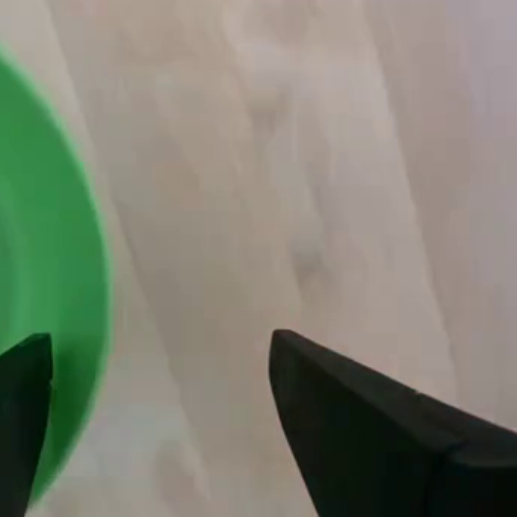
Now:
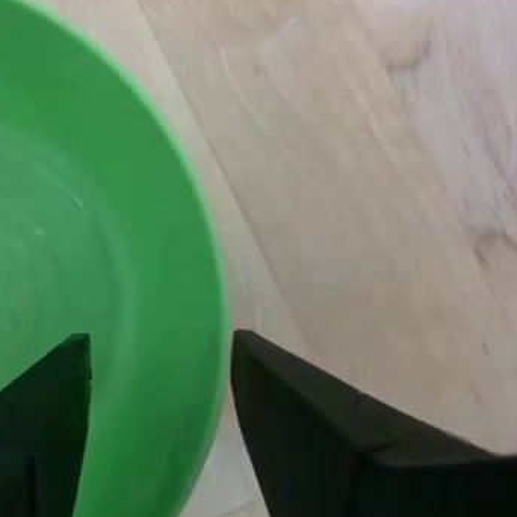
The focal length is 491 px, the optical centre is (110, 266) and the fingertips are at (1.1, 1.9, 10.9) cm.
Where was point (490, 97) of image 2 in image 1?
[323, 156]
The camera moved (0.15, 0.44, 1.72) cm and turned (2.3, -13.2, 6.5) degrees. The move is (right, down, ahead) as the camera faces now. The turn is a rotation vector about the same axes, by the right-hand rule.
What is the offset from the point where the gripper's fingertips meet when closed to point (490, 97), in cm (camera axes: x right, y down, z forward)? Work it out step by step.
In image 1: (323, 156)
Lens distortion: small, but the parallax is too slight for a reliable depth
Estimated depth ≈ 13.5 cm
Right of the camera ≈ 10.6 cm
Down from the camera ≈ -4.7 cm
From the fingertips = (right, down, depth) − fingertips = (10.6, -4.7, 13.5) − (1.1, 1.9, 10.9) = (9.5, -6.6, 2.6) cm
Between the fingers? no
